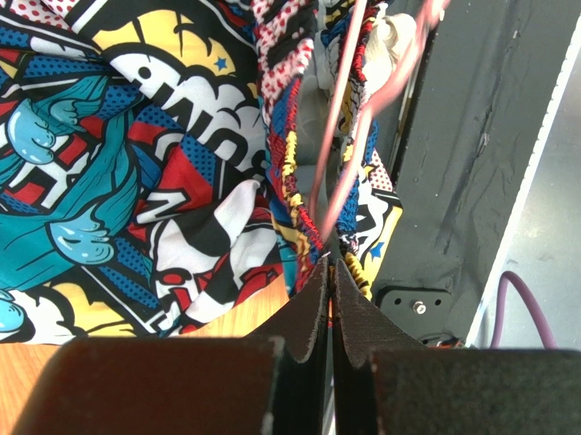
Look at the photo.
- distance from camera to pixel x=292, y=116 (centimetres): 16.0
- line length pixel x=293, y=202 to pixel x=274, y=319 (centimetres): 6.9
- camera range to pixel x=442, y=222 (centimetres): 30.8
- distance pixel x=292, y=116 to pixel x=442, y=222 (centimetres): 19.8
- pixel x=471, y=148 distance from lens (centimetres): 29.2
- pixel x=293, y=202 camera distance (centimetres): 15.3
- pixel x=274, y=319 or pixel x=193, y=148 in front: pixel x=274, y=319
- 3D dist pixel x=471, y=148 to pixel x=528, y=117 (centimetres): 5.6
